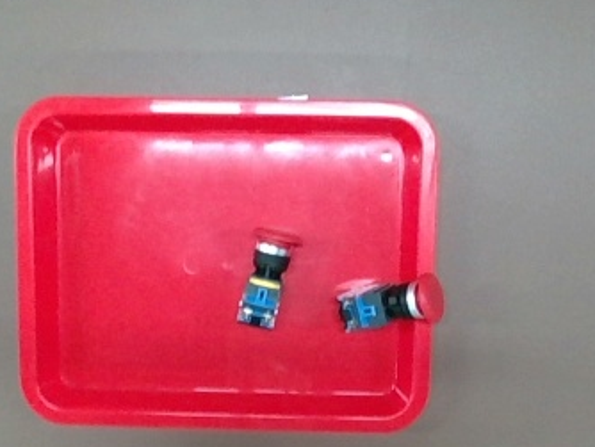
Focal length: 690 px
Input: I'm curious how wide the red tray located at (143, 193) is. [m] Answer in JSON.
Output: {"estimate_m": 0.33}
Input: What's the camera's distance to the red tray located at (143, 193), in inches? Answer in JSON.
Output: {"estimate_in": 23}
